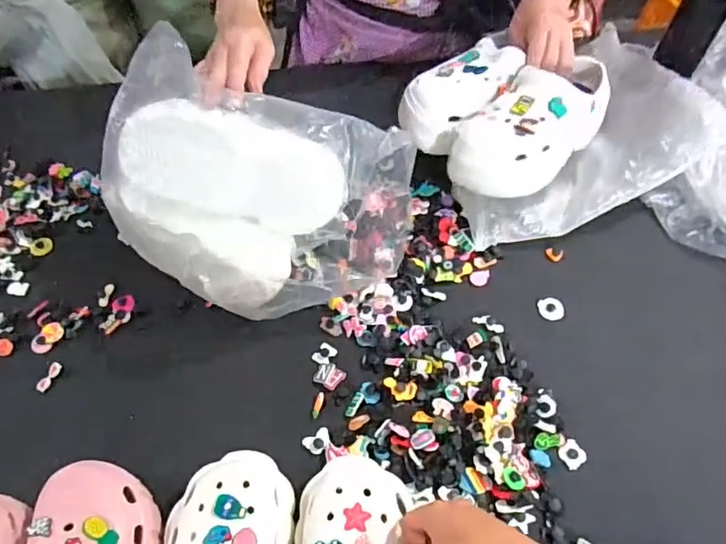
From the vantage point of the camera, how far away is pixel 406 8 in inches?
32.78

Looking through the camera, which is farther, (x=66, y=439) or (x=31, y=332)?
(x=31, y=332)

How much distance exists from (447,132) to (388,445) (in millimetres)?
385

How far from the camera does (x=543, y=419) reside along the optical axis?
58.0 centimetres

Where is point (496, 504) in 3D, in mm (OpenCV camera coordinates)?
(134, 236, 531)

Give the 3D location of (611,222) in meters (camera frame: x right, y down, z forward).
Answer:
(0.328, -0.063, 0.741)

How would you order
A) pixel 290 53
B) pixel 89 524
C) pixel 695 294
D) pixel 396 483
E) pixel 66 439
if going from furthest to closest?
pixel 290 53 > pixel 695 294 > pixel 66 439 > pixel 396 483 > pixel 89 524

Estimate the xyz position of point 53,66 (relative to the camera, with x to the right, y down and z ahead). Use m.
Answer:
(-0.636, -0.420, 1.081)

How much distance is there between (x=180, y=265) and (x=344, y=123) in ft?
0.741

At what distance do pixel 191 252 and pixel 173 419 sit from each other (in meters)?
0.206

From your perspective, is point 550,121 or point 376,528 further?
point 550,121

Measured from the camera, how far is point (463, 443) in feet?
1.846

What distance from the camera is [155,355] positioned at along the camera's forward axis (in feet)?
2.073

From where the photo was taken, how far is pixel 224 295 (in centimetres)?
55.9

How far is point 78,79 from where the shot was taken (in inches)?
45.03

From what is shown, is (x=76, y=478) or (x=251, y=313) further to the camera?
(x=251, y=313)

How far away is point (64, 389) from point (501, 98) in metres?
0.634

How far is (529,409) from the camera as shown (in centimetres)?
58.4

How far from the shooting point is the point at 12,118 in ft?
3.420

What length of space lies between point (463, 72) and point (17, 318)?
645 mm

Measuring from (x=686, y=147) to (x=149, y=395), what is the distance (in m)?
0.718

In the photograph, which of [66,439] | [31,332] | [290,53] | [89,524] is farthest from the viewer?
[290,53]

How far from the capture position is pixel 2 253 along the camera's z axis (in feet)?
2.262
